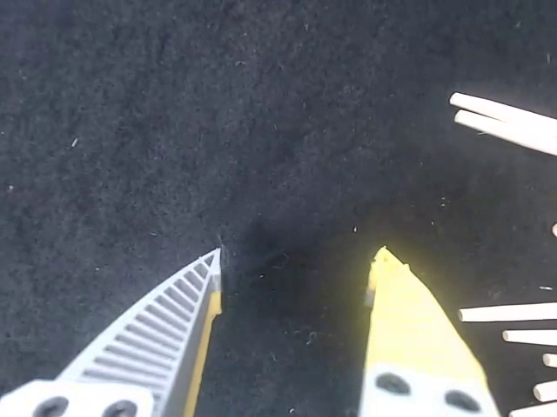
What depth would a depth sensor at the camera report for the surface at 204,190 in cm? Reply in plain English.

Around 13.3 cm.

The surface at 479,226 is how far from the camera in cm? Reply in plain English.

It's 13.7 cm away.

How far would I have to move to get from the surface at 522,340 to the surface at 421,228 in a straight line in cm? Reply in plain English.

Around 5.5 cm.

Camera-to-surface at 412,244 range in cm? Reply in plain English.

About 13.7 cm from the camera.

